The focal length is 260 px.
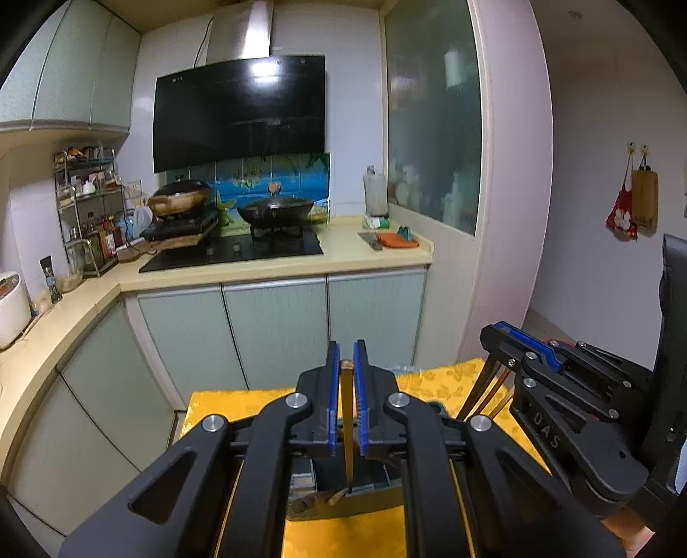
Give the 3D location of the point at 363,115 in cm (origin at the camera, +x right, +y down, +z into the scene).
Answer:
(10.9, -89.2, 118.4)

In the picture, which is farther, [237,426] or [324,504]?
[324,504]

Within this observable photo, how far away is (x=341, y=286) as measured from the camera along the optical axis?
93.2 centimetres

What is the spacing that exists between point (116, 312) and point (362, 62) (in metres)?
1.644

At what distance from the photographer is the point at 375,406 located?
0.264ft

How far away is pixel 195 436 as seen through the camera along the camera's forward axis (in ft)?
0.193

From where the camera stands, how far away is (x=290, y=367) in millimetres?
1037

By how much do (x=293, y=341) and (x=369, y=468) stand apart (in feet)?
2.515

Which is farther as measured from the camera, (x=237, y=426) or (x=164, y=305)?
(x=164, y=305)

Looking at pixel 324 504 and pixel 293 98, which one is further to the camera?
pixel 293 98

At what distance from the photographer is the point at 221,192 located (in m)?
1.206

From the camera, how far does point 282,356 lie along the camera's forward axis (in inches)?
39.55

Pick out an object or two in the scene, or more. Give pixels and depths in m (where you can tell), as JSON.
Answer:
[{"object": "kitchen cabinets", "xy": [275, 335], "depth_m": 0.960}, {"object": "pale yellow chopstick", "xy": [347, 421]}, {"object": "grey-green utensil holder", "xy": [365, 494], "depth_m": 0.218}]

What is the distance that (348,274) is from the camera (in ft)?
3.023

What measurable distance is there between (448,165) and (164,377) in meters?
1.435

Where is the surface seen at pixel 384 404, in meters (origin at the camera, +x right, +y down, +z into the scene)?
(0.014, 0.039, 0.081)

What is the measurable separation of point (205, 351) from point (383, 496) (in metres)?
0.911

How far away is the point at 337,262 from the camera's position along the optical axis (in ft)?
2.910
